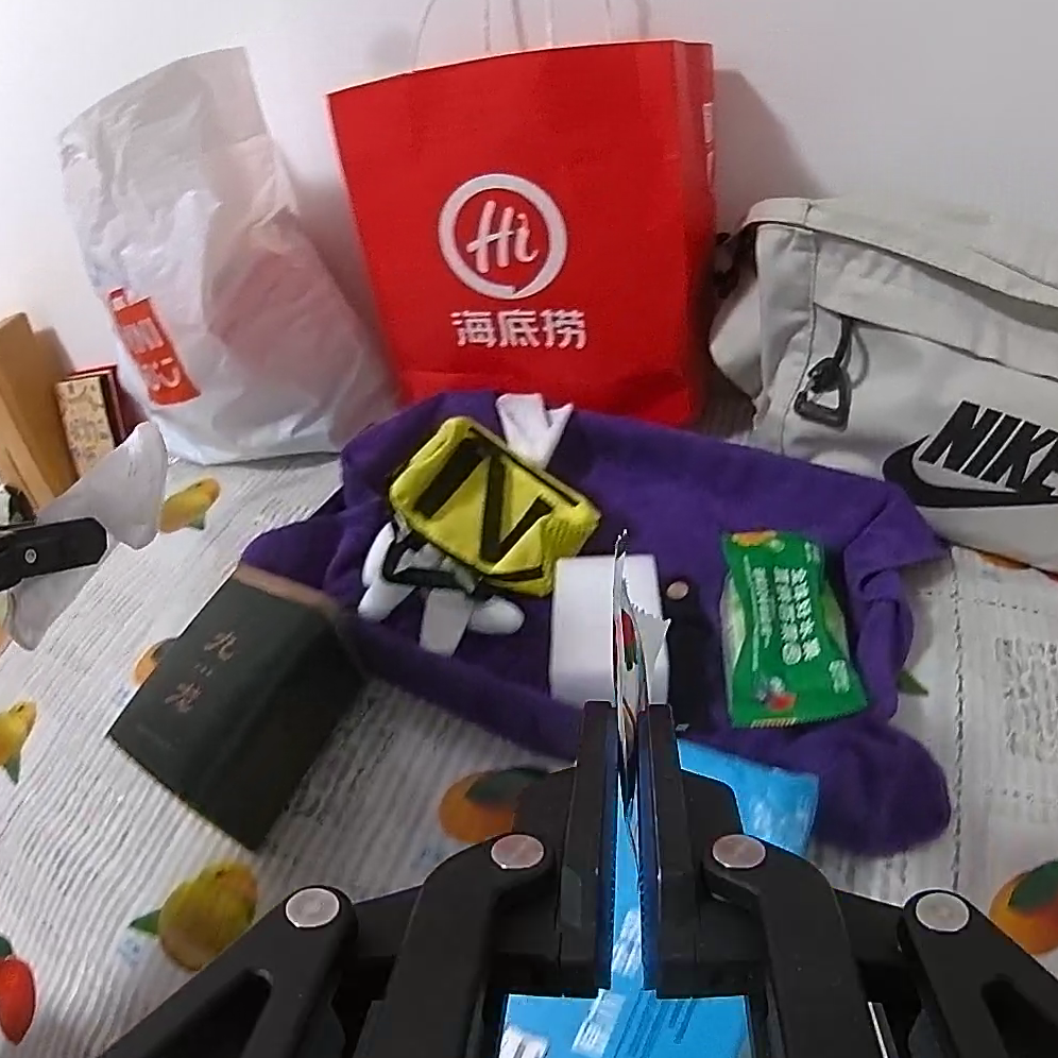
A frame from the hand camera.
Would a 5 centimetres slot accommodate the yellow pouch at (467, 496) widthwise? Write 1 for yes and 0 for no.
0
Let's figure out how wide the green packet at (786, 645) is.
Just about 5.8 centimetres.
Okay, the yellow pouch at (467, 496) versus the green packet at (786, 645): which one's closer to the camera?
It looks like the green packet is nearer.
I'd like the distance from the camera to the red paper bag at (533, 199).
Roughly 34.5 centimetres.
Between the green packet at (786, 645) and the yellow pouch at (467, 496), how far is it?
Around 18.6 centimetres.
